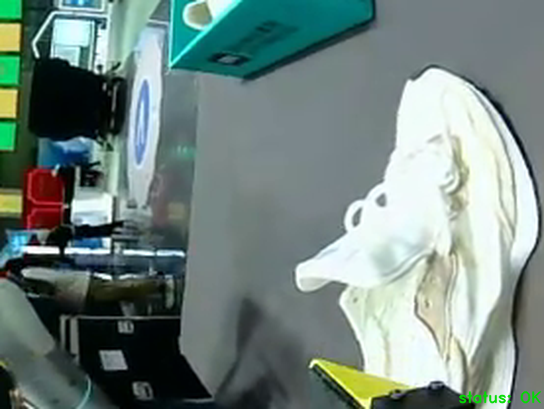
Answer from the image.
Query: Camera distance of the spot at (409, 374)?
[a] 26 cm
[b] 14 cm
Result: a
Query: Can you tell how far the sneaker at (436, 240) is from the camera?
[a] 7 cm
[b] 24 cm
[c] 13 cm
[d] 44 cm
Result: b
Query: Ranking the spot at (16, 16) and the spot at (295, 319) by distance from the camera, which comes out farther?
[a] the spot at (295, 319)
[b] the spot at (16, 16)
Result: b
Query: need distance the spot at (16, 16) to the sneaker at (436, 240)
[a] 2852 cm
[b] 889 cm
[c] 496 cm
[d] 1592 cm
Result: b
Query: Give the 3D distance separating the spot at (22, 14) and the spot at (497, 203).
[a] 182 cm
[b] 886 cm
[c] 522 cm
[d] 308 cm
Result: b
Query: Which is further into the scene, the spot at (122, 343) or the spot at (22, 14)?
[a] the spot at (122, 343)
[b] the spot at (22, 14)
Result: b
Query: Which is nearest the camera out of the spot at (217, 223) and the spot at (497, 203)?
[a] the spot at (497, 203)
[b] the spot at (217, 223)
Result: a
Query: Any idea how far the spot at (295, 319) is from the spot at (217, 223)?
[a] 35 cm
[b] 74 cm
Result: a
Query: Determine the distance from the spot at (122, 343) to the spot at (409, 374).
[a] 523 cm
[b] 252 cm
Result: b
